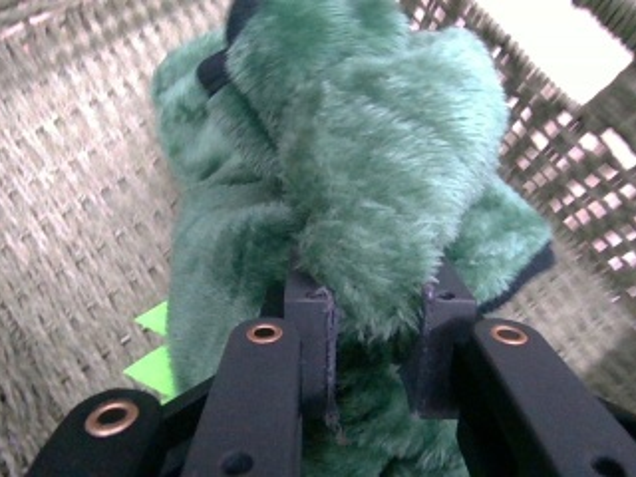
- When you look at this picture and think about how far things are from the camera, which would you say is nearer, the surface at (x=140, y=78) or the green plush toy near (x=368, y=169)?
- The green plush toy near (x=368, y=169)
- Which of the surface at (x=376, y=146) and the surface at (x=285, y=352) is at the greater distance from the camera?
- The surface at (x=376, y=146)
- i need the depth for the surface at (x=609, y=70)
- About 267 mm
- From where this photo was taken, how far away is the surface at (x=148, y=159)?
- About 237 mm
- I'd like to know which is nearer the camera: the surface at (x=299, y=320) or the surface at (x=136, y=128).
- The surface at (x=299, y=320)
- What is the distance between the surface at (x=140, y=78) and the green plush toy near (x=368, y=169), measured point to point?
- About 212 mm
